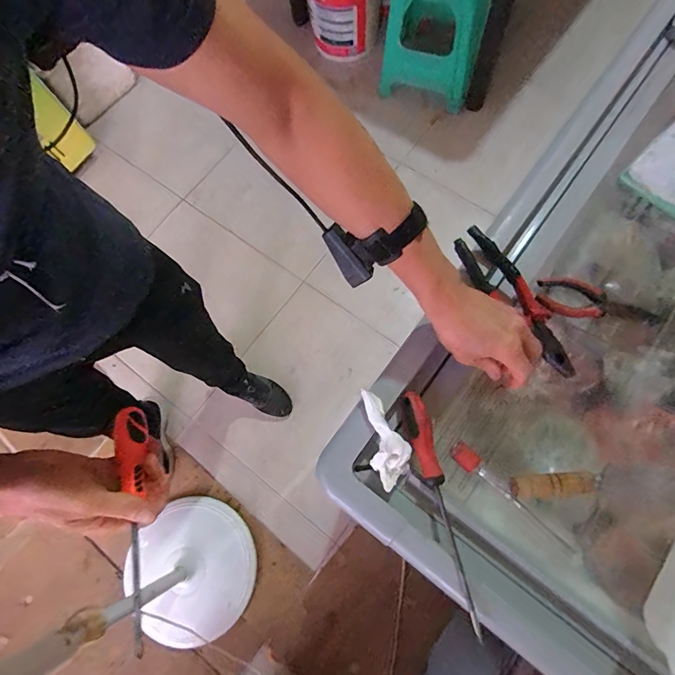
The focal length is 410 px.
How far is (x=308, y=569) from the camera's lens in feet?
3.785

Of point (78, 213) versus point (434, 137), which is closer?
point (78, 213)

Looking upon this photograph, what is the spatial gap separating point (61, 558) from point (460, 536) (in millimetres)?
1238

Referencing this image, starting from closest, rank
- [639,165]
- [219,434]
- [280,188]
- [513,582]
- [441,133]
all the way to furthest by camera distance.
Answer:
[513,582]
[639,165]
[219,434]
[280,188]
[441,133]

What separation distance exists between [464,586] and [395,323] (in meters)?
0.968

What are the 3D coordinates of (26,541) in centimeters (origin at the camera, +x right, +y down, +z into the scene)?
(-90.8, 59.7, 118.9)

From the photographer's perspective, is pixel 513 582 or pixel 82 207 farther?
pixel 82 207

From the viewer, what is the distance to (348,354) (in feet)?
4.450

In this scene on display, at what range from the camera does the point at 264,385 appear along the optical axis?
1259mm

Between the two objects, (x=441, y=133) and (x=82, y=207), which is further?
(x=441, y=133)

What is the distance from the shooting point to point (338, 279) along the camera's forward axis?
1407 millimetres

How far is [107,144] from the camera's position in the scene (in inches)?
60.65

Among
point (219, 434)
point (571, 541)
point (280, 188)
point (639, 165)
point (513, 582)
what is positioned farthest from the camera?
point (280, 188)

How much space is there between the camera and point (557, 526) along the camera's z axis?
2.006ft

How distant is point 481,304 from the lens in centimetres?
43.9

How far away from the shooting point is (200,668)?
44.59 inches

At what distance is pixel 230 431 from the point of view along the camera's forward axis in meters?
1.262

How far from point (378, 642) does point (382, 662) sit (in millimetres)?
42

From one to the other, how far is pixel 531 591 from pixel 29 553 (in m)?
1.361

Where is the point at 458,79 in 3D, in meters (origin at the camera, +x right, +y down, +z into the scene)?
(0.414, -0.881, 1.389)

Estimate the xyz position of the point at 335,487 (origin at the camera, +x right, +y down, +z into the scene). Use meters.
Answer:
(-0.002, 0.171, 0.466)

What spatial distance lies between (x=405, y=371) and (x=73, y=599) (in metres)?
1.215

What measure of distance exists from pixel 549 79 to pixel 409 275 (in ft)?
3.854
